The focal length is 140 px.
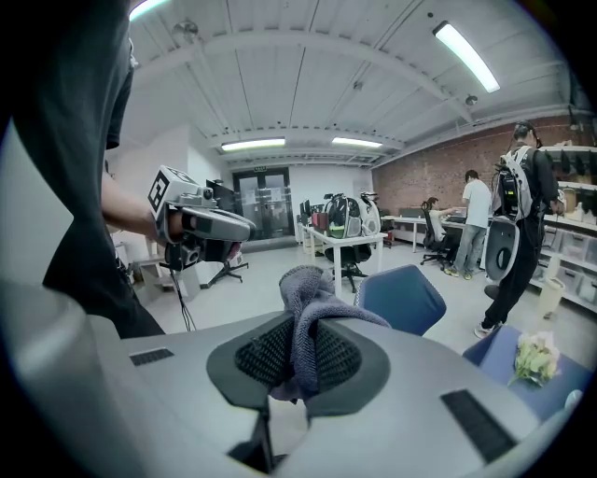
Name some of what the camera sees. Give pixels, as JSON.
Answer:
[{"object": "cloth", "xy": [305, 314]}]

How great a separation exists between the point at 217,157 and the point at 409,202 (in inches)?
214.84

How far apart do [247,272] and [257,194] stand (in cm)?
291.1

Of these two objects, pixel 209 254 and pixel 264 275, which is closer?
pixel 209 254

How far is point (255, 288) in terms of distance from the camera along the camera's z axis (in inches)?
86.29

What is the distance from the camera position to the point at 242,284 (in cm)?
232.5

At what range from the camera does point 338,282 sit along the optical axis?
4.864 feet

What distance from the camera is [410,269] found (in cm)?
46.6

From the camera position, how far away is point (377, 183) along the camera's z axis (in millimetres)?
4764

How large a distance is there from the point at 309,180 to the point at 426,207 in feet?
12.09

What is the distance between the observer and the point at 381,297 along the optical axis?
41.5 centimetres

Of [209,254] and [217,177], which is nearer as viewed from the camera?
[209,254]

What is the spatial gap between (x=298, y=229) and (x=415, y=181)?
12.850 ft

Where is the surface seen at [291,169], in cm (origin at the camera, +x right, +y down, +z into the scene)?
(-35.5, -246.4, 461.6)

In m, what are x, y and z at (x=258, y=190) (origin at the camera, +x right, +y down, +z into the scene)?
(-1.484, -1.710, 4.647)

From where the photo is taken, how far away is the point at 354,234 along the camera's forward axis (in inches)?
53.94

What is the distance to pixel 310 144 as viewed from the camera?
344.5cm

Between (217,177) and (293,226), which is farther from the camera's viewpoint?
(293,226)
